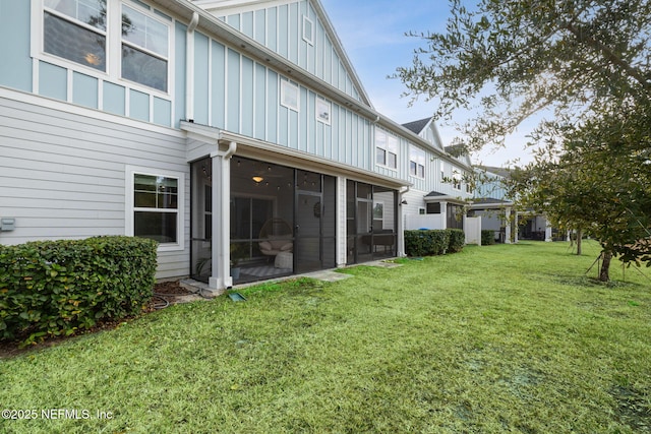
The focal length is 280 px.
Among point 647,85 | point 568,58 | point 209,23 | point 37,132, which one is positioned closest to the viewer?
point 647,85

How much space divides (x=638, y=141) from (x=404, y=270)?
6281mm

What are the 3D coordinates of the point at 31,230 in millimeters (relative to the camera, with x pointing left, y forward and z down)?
(4464, 4281, 200)

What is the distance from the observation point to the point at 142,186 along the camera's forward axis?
5430 millimetres

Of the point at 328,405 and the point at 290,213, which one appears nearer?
the point at 328,405

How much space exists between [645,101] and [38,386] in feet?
14.7

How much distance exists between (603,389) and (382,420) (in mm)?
1867

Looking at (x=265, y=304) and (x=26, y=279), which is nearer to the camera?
(x=26, y=279)

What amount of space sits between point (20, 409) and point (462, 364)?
11.3 feet

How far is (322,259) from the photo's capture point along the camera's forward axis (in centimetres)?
751

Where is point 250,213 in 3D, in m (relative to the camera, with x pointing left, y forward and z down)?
(1.70, 6.44, -0.07)

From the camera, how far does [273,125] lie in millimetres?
7594

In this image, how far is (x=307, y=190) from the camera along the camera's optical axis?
23.0ft

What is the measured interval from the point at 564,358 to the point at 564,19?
2.92 metres

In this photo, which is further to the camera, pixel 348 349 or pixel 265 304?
pixel 265 304

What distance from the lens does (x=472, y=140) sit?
270 centimetres

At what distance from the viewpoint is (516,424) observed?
6.07 ft

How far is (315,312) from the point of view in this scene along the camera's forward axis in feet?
13.2

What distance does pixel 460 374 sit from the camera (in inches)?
96.0

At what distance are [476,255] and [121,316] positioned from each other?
11533 millimetres

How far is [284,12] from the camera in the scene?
8164mm

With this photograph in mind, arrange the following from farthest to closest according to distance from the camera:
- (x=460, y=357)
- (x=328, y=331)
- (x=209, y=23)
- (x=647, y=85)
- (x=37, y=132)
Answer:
(x=209, y=23) → (x=37, y=132) → (x=328, y=331) → (x=460, y=357) → (x=647, y=85)

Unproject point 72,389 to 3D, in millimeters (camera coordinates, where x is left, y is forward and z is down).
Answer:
(1958, 2188, 1339)
